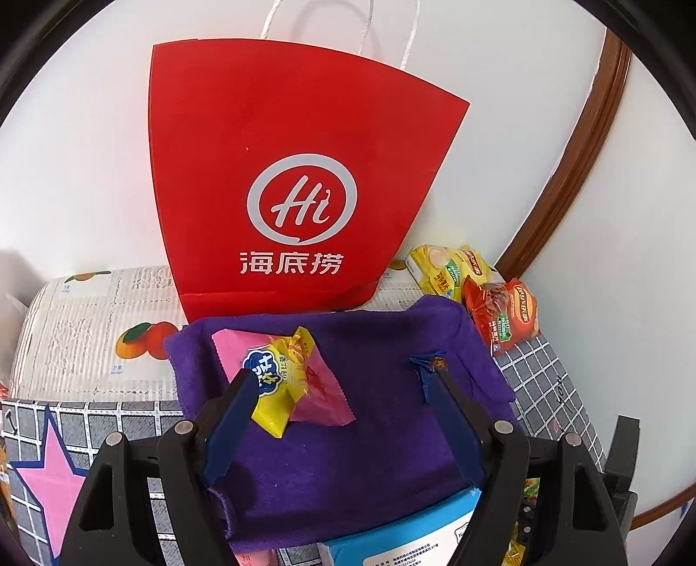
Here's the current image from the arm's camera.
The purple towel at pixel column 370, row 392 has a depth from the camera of 10.5 inches.
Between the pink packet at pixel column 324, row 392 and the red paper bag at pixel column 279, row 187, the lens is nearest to the red paper bag.
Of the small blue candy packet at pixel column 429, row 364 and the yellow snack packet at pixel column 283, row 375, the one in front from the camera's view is the yellow snack packet.
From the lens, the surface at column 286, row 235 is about 8.4 inches away.
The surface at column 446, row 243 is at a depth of 19.2 inches.
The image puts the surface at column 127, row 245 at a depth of 10.2 inches.
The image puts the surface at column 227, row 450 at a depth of 2.9 inches.
